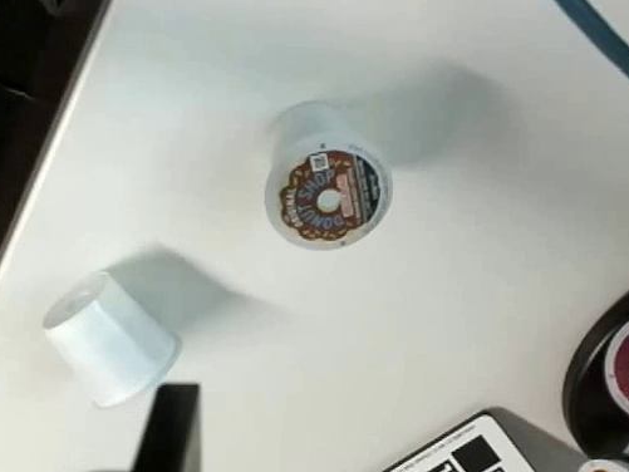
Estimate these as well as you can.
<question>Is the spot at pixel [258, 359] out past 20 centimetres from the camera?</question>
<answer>yes</answer>
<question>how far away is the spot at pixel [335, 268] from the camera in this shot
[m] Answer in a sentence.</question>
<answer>The depth of the spot at pixel [335, 268] is 0.426 metres.</answer>
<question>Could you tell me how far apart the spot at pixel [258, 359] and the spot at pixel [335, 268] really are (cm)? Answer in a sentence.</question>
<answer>distance from the spot at pixel [258, 359] to the spot at pixel [335, 268] is roughly 6.2 centimetres</answer>
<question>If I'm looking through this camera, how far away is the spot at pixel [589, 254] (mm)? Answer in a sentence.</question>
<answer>The spot at pixel [589, 254] appears at a camera distance of 440 millimetres.</answer>
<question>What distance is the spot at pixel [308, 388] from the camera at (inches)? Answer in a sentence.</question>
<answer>Measured from the camera, the spot at pixel [308, 388] is 18.0 inches away.</answer>
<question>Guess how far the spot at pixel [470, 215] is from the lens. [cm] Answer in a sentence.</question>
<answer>From where the picture was taken, the spot at pixel [470, 215] is about 42.2 centimetres away.</answer>
